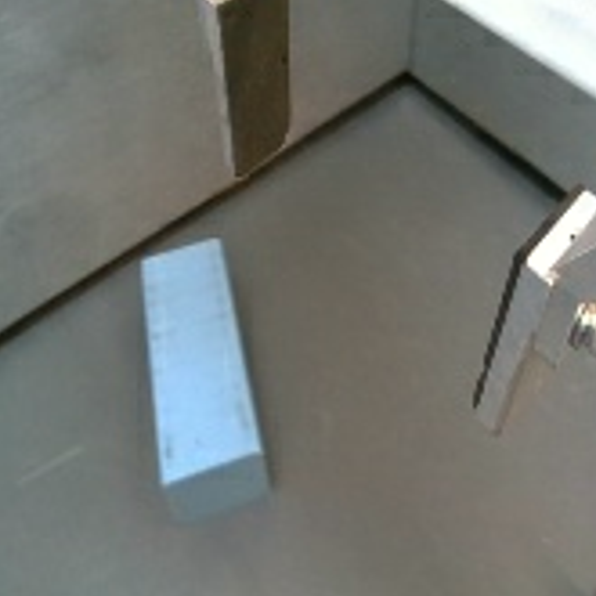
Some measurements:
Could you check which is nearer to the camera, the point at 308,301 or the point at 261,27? The point at 261,27 is closer.
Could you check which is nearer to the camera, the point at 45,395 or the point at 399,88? The point at 45,395 is closer.
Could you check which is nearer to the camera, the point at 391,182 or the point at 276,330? The point at 276,330 is closer.
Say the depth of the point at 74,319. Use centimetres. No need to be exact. Approximately 30 cm.
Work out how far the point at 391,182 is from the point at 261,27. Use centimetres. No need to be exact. Best guess: 20 cm.
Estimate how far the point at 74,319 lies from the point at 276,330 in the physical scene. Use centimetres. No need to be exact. It's about 11 cm.
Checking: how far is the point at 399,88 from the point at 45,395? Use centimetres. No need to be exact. ~27 cm
